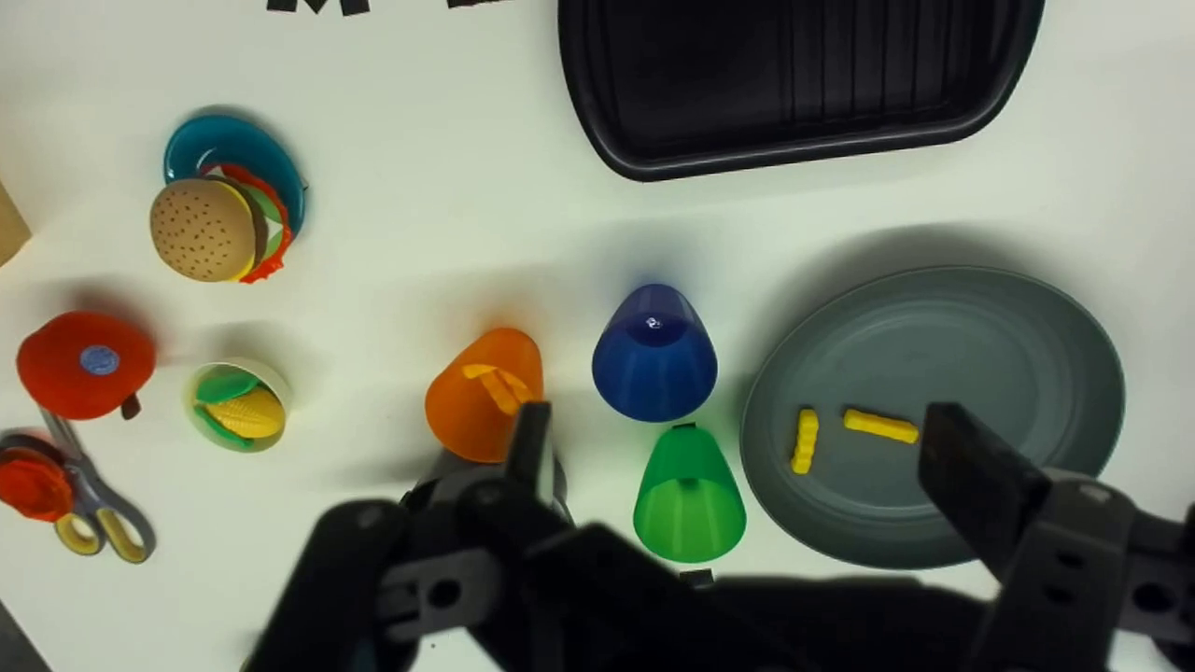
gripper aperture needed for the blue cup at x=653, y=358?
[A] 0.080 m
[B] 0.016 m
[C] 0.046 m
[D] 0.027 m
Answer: A
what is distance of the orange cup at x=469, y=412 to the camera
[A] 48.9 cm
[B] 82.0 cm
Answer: A
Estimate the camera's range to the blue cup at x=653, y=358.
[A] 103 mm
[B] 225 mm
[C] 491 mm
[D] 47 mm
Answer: C
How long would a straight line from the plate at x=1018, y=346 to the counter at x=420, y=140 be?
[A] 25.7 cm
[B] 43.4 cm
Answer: B
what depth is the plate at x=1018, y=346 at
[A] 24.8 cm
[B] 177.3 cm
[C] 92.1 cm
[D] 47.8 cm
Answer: D
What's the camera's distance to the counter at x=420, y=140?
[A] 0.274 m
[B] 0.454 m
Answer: B
